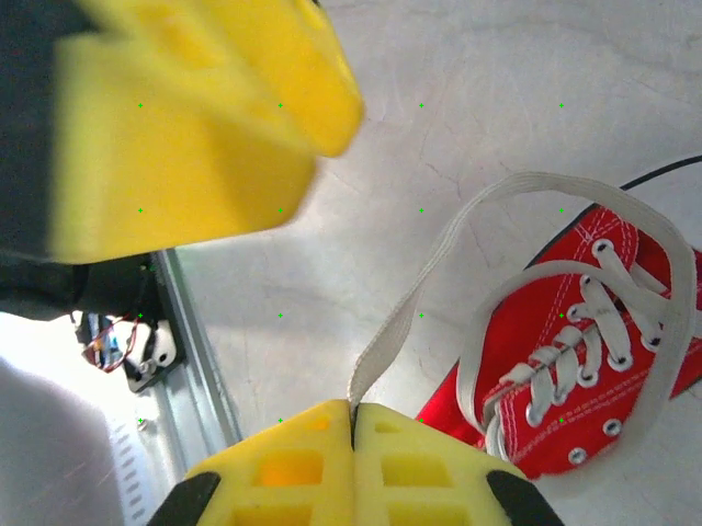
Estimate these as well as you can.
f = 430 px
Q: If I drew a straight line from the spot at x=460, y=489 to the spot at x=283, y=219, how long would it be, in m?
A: 0.050
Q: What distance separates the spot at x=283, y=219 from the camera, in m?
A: 0.074
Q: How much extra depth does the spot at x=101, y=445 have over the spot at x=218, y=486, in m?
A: 0.342
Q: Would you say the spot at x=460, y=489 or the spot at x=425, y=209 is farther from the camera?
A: spot at x=425, y=209
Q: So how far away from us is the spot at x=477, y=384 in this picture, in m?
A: 0.199
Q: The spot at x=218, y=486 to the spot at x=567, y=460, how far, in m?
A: 0.174
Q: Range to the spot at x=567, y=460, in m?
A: 0.183
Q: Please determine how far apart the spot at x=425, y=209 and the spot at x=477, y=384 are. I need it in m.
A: 0.129
